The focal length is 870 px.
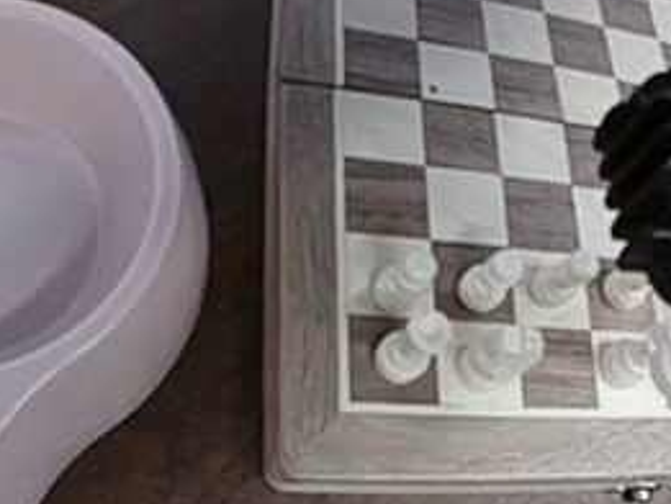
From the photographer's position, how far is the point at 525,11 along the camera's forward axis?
362 mm

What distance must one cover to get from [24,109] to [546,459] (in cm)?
22.0

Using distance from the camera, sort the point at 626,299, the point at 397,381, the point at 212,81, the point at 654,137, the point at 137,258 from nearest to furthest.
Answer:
1. the point at 654,137
2. the point at 137,258
3. the point at 397,381
4. the point at 626,299
5. the point at 212,81

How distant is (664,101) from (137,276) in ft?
0.561

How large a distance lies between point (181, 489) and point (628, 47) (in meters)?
0.268

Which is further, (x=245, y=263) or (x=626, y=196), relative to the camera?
(x=245, y=263)

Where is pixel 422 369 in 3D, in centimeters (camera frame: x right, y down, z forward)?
(2.8, 3.8, 27.7)

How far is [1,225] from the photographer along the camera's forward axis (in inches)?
11.14

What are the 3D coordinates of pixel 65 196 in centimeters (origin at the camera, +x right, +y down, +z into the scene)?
(-9.4, -1.9, 29.3)

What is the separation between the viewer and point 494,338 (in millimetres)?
289

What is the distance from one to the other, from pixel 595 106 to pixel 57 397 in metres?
0.243

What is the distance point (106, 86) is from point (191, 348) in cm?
9.2

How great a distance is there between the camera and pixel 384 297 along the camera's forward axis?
0.937 feet

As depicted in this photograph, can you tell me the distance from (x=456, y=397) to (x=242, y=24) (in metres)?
0.177

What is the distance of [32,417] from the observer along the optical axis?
22.7 centimetres

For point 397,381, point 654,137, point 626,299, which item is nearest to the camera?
point 654,137

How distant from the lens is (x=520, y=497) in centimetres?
29.9

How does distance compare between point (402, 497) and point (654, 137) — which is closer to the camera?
point (654, 137)

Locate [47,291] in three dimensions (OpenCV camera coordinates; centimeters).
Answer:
(-9.6, 1.3, 27.7)

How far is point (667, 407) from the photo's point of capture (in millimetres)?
301

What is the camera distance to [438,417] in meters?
0.278

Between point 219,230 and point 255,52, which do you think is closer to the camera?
point 219,230

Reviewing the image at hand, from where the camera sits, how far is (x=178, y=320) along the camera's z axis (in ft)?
0.896
